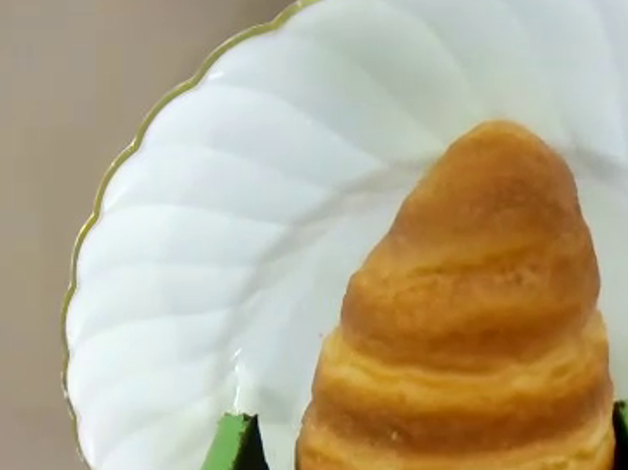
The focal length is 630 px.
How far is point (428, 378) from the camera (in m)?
0.111
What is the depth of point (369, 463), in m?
0.113
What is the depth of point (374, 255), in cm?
11.9
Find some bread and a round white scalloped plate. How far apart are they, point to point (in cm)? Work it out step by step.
Bread: at (458, 378), depth ≈ 11.0 cm
Round white scalloped plate: at (369, 82), depth ≈ 12.0 cm
Difference across the image ≈ 5.8 cm
Depth difference = 12.0 - 11.0 = 1.0 cm
Distance = sqrt(difference across the image^2 + depth difference^2) = sqrt(5.8^2 + 1.0^2) = 5.9 cm
